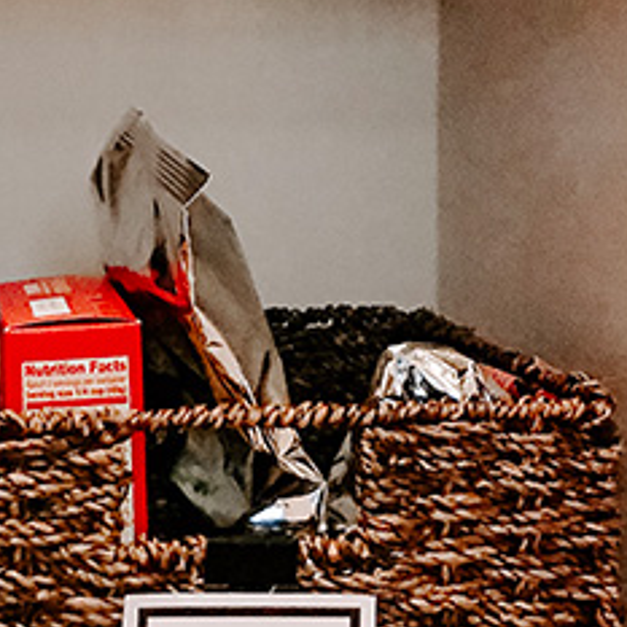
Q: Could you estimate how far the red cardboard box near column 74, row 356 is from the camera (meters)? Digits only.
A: 0.785
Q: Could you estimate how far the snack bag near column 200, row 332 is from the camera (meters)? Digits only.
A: 0.804
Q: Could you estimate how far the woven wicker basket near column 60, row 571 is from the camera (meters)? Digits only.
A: 0.763
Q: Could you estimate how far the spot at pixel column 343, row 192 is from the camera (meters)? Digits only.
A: 1.082
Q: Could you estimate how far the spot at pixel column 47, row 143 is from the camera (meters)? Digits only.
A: 1.057
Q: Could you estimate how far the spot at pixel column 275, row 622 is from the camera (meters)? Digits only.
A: 0.765
